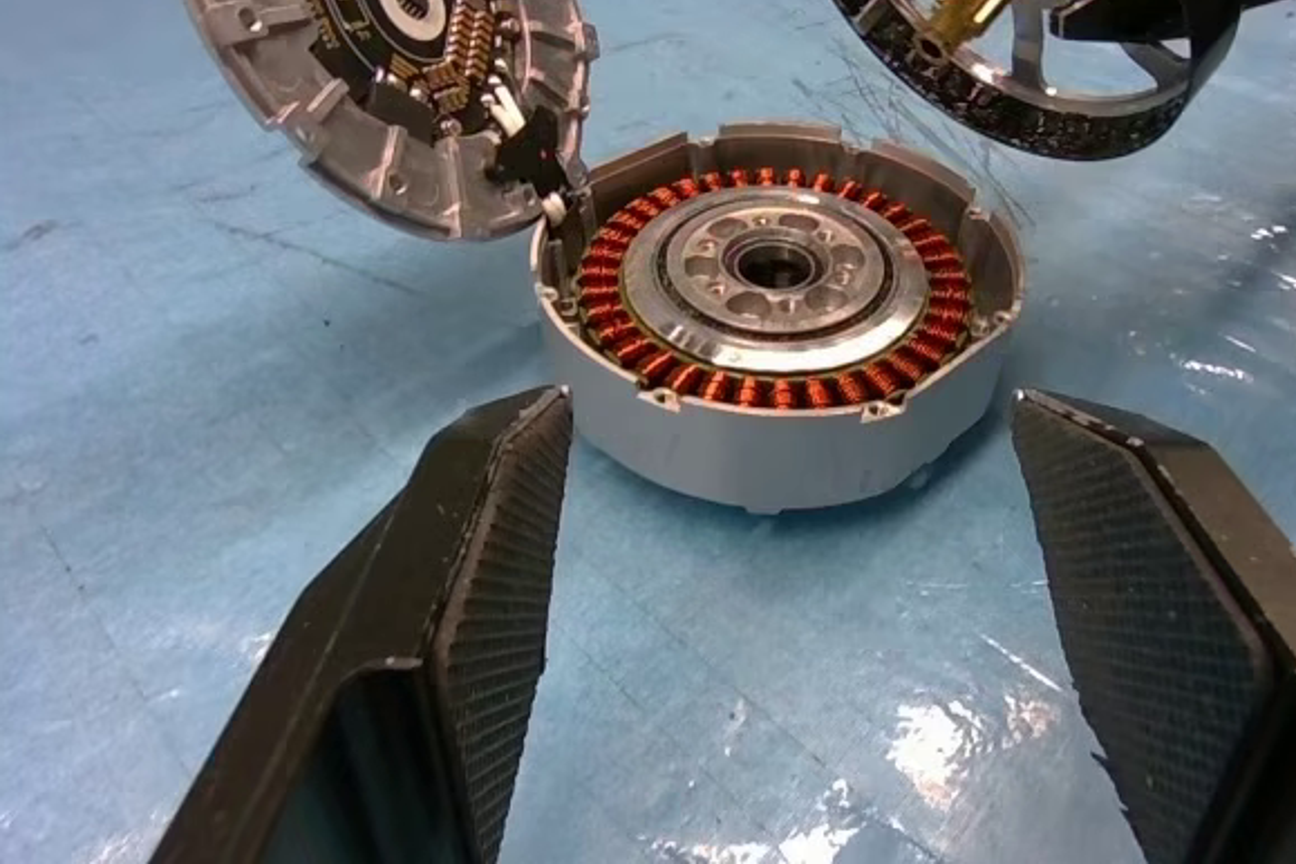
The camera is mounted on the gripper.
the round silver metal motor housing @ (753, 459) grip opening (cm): 8.4
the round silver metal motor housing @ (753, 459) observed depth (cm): 14.4
